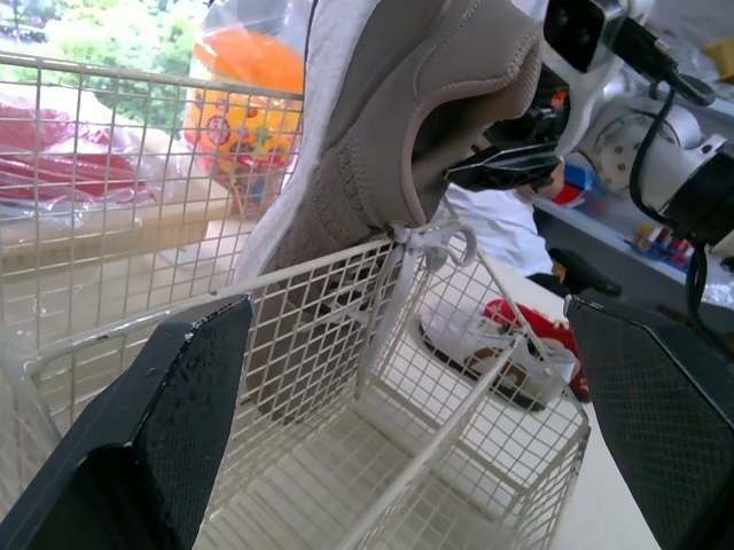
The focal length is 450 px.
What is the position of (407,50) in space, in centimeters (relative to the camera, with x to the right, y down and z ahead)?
(1.7, -9.4, 19.0)

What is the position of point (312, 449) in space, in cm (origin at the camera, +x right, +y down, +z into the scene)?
(-3.6, 11.5, 29.7)

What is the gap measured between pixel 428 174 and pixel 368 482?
201 millimetres

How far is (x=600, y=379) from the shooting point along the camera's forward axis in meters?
0.087

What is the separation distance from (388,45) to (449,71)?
0.103 feet

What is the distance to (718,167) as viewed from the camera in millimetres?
275

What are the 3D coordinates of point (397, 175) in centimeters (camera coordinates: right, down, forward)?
(1.3, -4.2, 19.4)

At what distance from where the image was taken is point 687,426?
63 millimetres

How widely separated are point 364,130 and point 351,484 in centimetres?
21.6

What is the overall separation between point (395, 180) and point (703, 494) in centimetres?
15.6

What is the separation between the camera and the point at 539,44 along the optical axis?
0.596 ft

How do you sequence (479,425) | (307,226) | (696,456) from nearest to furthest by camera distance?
(696,456)
(307,226)
(479,425)

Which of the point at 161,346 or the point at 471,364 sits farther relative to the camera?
the point at 471,364

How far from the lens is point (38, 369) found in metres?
0.101

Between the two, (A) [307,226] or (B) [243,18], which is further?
(B) [243,18]

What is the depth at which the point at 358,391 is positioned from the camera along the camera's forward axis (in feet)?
1.131

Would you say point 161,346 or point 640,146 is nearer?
point 161,346

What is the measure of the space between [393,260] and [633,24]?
0.168 m

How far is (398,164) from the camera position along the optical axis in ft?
0.630

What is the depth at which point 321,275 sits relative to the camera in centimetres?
19.7

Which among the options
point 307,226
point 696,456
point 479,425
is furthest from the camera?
point 479,425

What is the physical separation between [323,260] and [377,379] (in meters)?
0.204

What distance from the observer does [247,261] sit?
233 millimetres
